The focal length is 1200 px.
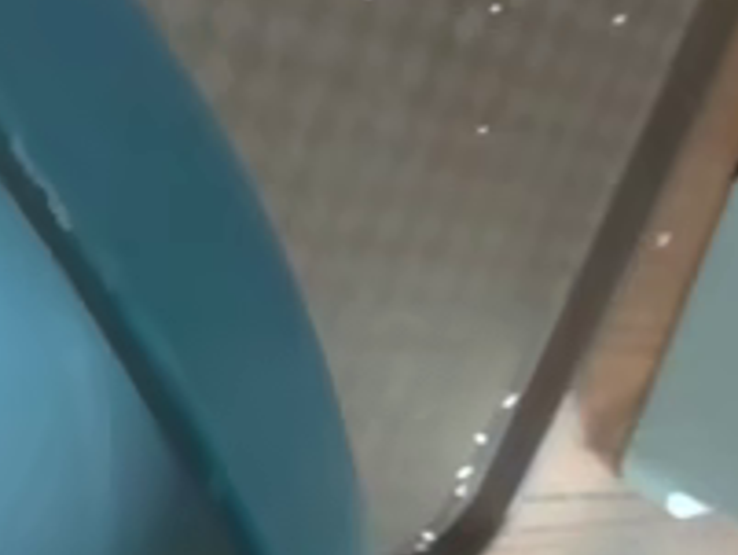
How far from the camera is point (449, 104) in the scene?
15.79 inches

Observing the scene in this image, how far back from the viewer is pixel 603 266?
489 millimetres

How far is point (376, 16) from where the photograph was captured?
36.6 cm

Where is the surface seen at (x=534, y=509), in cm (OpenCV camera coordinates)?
(7.6, 10.6, 55.1)

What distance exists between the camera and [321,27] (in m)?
0.35

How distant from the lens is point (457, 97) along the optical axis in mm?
402

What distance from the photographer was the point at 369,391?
1.446 feet

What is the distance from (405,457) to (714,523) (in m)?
0.28

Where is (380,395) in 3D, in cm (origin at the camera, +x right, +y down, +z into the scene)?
(0.4, 4.4, 44.6)

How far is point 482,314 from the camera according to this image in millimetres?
462

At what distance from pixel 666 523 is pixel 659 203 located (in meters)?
0.22

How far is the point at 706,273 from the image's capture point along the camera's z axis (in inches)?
21.37

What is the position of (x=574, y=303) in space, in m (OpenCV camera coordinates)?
(0.084, 0.010, 0.492)

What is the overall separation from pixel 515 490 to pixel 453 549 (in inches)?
1.44

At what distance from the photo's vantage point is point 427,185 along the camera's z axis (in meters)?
0.41
